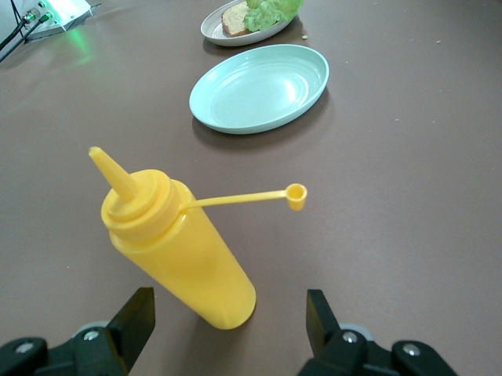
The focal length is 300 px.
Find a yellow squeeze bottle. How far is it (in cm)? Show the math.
Location: (175, 243)
Edges: (141, 268), (190, 207)
Size in pixels = √((190 − 141)² + (268 − 207)²) = 78 px
True size ≈ 4.1 cm
Depth = focal length × true size / size in pixels = 300 × 4.1 / 78 = 15.8 cm
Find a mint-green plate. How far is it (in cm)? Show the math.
Location: (262, 88)
Edges: (192, 112), (328, 67)
Size in pixels = √((328 − 192)² + (112 − 67)²) = 143 px
True size ≈ 19.2 cm
Depth = focal length × true size / size in pixels = 300 × 19.2 / 143 = 40.3 cm
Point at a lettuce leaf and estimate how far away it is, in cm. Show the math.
Location: (265, 13)
Edges: (245, 15), (294, 15)
Size in pixels = 294 − 245 = 49 px
True size ≈ 8.8 cm
Depth = focal length × true size / size in pixels = 300 × 8.8 / 49 = 53.9 cm
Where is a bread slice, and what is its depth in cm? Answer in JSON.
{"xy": [232, 17], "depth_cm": 60.6}
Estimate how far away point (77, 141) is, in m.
0.49
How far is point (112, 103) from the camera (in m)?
0.55
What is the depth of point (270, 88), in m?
0.44
